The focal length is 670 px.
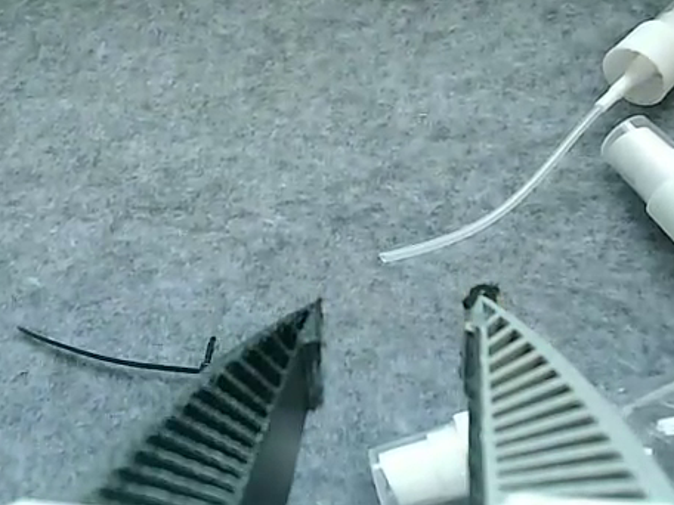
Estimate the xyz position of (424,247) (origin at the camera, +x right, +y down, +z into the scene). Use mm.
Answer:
(29, -2, 218)

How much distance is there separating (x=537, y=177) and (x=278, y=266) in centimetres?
9.1

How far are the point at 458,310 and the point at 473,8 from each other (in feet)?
0.408

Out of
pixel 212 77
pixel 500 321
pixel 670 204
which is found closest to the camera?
pixel 500 321

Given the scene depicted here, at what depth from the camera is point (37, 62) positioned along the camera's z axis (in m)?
0.295

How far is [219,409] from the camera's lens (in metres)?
0.106

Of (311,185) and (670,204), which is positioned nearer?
(670,204)

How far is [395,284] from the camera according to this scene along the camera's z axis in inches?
8.47

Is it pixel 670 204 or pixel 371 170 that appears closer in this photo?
pixel 670 204

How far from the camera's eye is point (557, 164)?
0.221 meters

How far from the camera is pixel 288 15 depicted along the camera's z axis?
0.275 m

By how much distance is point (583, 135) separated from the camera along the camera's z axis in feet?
0.734

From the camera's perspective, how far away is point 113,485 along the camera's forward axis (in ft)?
0.291

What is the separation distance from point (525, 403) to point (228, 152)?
178mm

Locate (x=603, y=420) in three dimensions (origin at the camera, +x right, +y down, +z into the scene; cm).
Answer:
(3.7, 2.3, 9.4)

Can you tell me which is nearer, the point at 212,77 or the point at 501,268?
the point at 501,268

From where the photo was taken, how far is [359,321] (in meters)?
0.213

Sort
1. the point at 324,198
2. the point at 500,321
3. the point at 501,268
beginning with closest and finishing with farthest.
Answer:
the point at 500,321, the point at 501,268, the point at 324,198

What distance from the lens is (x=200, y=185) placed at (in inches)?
9.78

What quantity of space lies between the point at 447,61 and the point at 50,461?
0.194 meters

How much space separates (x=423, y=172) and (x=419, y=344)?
62mm

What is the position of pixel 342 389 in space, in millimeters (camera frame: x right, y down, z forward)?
(2, 42, 205)

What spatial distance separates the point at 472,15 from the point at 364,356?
0.459 feet
